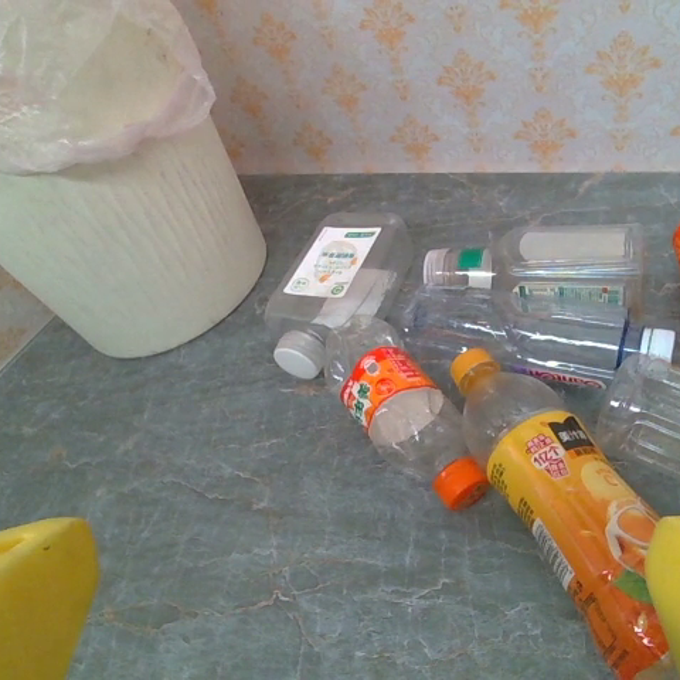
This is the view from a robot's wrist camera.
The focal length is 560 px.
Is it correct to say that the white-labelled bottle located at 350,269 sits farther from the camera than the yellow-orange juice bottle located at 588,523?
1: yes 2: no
1: yes
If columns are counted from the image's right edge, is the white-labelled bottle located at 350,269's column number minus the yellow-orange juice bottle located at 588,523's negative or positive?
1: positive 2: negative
1: positive
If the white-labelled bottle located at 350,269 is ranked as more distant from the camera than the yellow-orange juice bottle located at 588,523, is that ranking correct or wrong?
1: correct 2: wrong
1: correct
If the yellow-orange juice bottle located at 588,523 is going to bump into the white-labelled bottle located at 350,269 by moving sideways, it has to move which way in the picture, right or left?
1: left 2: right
1: left
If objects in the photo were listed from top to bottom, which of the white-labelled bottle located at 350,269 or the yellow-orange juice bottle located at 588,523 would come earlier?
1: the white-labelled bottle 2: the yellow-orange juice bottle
1: the white-labelled bottle
